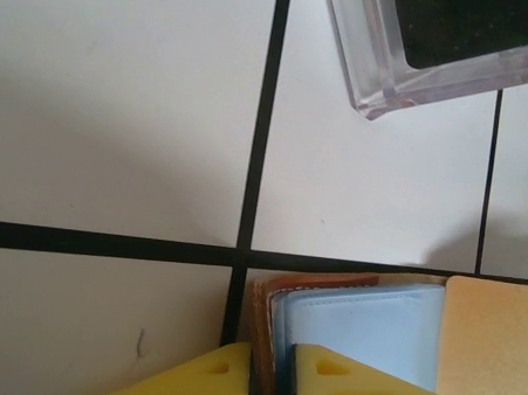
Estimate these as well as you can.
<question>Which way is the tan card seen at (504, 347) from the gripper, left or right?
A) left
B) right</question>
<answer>B)</answer>
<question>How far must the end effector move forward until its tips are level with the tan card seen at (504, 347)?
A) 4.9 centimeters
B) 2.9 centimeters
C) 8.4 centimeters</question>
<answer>B)</answer>
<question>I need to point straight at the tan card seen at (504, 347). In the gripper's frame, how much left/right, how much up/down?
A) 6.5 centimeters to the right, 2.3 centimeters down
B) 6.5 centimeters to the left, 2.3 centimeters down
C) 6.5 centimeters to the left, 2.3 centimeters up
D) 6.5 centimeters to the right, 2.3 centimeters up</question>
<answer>A)</answer>
